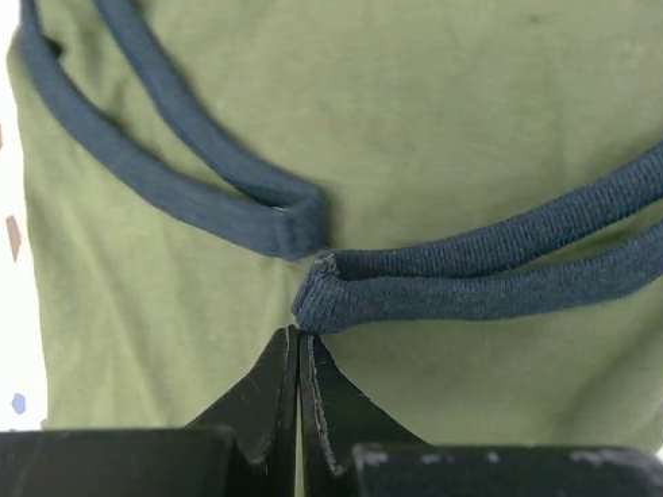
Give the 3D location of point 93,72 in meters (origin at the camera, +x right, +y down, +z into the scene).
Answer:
(-0.087, -0.064, 0.192)

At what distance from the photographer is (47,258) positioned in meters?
0.222

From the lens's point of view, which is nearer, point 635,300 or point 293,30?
point 635,300

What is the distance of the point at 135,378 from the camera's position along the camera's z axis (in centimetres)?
22.5

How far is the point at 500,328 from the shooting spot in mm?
159

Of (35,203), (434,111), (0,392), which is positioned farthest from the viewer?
(0,392)

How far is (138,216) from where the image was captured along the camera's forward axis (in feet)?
0.663

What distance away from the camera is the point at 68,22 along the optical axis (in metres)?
0.191

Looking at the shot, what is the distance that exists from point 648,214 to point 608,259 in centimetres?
1.7

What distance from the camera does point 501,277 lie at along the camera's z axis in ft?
0.494

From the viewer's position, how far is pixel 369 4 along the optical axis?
16.1cm

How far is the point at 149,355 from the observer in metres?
0.218

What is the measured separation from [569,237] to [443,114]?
0.050 metres

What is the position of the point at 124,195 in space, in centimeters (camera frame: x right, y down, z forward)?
(-7.9, -2.1, 20.1)

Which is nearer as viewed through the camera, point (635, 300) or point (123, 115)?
point (635, 300)

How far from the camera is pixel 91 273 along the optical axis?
21.8 cm

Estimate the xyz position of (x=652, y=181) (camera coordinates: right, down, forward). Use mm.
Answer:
(81, -17, 138)

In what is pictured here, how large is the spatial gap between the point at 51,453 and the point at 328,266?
124 millimetres

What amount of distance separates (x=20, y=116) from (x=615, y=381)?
0.230 metres

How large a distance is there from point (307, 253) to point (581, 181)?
8.2cm

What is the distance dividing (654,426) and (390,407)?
76 millimetres

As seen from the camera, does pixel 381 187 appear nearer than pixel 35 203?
Yes

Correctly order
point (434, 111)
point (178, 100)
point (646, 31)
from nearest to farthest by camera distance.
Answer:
point (646, 31), point (434, 111), point (178, 100)
